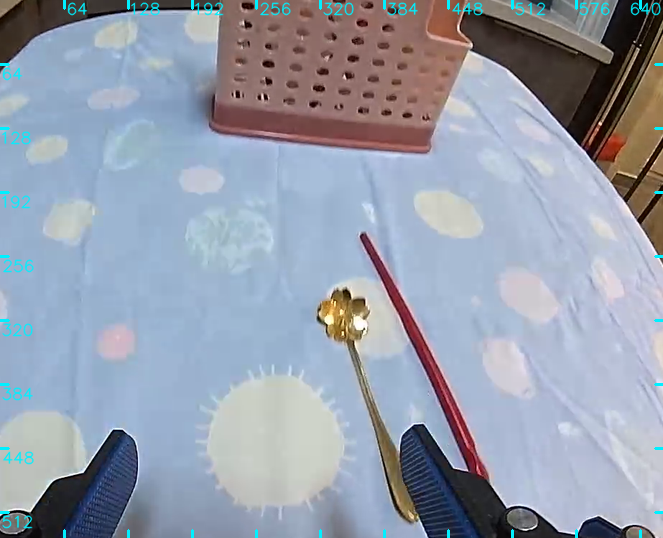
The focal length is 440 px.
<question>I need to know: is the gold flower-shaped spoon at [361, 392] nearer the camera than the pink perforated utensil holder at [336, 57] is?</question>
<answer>Yes</answer>
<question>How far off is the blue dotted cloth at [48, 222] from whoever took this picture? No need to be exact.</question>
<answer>It's roughly 227 millimetres from the lens.</answer>
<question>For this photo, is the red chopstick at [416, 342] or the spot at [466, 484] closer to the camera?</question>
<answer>Pretty sure it's the spot at [466, 484].</answer>
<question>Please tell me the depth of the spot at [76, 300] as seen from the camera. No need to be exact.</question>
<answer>Approximately 199 millimetres.</answer>
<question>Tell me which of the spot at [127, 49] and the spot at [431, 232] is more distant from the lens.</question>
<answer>The more distant is the spot at [127, 49].</answer>
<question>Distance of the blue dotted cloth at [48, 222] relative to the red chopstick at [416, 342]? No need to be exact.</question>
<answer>That's roughly 226 millimetres.</answer>
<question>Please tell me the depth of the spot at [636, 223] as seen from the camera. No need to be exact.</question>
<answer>About 414 millimetres from the camera.</answer>
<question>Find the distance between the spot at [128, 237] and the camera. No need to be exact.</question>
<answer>Around 233 millimetres.</answer>
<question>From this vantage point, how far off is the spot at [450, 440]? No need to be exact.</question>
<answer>Roughly 202 millimetres.</answer>
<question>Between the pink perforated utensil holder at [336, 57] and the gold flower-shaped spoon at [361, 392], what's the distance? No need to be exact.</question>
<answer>My estimate is 221 millimetres.</answer>
